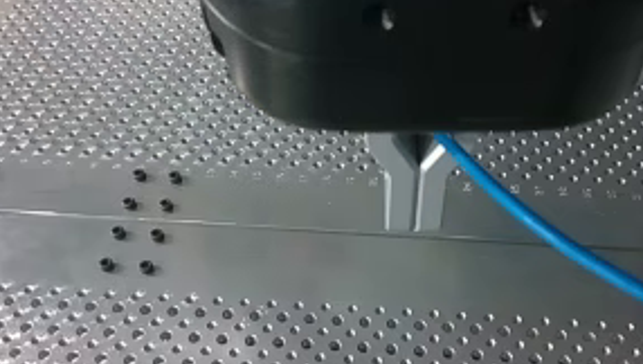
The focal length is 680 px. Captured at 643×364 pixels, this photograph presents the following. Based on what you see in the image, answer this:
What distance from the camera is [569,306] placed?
0.493 m

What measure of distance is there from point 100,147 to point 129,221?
92 mm

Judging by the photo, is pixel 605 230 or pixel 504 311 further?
pixel 605 230

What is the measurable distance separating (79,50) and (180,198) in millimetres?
229

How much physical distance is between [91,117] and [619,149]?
1.557 feet

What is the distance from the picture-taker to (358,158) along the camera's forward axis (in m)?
0.595

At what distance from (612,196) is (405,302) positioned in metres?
0.204

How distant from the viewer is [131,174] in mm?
591

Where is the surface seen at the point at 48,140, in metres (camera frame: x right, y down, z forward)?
(-0.240, -0.036, 0.619)

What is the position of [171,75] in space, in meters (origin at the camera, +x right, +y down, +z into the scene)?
(-0.144, -0.103, 0.672)

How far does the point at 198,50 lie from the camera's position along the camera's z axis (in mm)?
696

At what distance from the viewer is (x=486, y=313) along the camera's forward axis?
492mm

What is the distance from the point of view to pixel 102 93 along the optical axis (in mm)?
658

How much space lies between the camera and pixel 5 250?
54.3cm

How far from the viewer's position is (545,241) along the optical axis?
1.745 ft

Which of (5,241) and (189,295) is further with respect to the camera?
(5,241)

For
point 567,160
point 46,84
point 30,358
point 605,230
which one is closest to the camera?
point 30,358

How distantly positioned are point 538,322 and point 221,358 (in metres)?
0.227

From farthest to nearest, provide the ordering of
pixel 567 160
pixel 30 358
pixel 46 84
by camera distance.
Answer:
pixel 46 84
pixel 567 160
pixel 30 358

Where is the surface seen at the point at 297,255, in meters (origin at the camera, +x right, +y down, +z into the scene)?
(-0.018, 0.057, 0.531)

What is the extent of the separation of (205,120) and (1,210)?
0.183m

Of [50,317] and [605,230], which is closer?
[50,317]

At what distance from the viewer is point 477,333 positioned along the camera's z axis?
482mm
